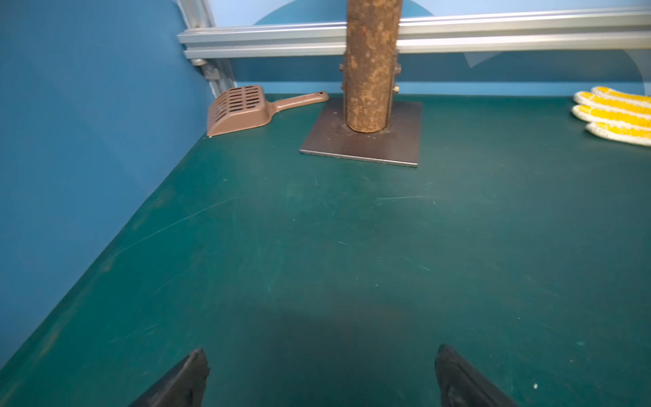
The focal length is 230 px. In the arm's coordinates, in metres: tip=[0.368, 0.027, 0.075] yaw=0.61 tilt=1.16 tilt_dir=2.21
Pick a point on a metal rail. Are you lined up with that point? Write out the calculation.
Metal rail: pixel (536, 30)
Where the gripper would land if lowered vertically: (329, 365)
Offset right in the image ≈ 0.262 m
Offset up in the image ≈ 0.312 m
Image right, in the arm's axes = (cos(yaw), sin(yaw)) = (cos(0.61), sin(0.61)) = (0.820, 0.573)
Image up, in the arm's axes = (-sin(yaw), cos(yaw)) = (-0.573, 0.820)
Move = offset right × image right + offset up × image up = 0.262 × (0.820, 0.573) + 0.312 × (-0.573, 0.820) = (0.036, 0.406) m
New position = tip + move = (0.368, 0.027) + (0.036, 0.406) = (0.404, 0.433) m
Distance to move = √(0.036² + 0.406²) = 0.408 m
Lined up (within 0.02 m)? 0.408 ≥ 0.02, so no
